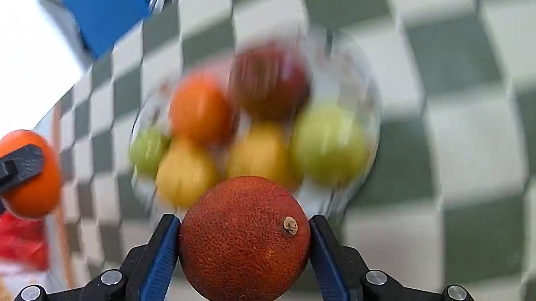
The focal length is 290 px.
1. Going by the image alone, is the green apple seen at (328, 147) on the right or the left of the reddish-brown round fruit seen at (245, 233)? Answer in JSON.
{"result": "right"}
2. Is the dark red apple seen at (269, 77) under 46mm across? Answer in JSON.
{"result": false}
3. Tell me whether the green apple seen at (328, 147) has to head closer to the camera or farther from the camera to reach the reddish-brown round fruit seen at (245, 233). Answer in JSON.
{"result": "closer"}
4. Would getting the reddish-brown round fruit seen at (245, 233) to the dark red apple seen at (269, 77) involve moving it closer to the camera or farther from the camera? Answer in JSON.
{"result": "farther"}
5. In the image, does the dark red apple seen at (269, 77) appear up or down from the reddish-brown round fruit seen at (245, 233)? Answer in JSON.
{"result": "up"}
